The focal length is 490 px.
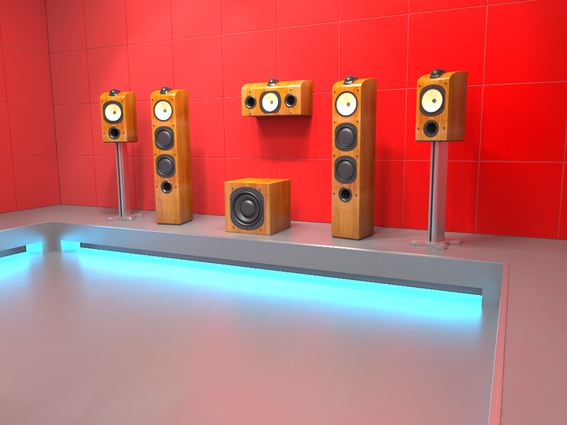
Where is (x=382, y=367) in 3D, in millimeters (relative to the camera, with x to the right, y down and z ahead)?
(400, 625, 1976)

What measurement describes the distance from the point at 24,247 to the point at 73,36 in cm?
207

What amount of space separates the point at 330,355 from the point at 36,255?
2.84 metres

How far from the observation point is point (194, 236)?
11.3ft

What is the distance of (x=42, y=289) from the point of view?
3.04 m

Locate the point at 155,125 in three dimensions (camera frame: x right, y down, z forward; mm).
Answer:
(-972, -657, 3724)

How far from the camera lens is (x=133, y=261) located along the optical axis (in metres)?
3.71

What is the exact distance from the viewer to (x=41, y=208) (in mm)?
4791

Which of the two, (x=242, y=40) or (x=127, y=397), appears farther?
(x=242, y=40)

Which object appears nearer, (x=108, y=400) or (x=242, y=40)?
(x=108, y=400)

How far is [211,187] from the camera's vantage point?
4258mm

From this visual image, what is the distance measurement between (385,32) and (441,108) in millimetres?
932

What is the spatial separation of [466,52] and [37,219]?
3.56 meters

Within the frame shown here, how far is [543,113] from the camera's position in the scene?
311 cm

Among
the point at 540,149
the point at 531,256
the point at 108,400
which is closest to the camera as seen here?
the point at 108,400

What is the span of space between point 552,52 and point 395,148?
1.12 meters

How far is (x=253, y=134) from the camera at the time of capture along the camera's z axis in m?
4.01

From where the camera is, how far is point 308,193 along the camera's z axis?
153 inches

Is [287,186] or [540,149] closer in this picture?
[540,149]

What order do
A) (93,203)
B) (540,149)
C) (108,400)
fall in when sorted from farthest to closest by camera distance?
1. (93,203)
2. (540,149)
3. (108,400)

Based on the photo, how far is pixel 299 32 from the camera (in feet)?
12.2

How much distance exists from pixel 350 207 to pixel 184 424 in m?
1.90

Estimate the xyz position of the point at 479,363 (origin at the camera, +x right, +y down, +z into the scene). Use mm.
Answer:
(800, 617, 2008)
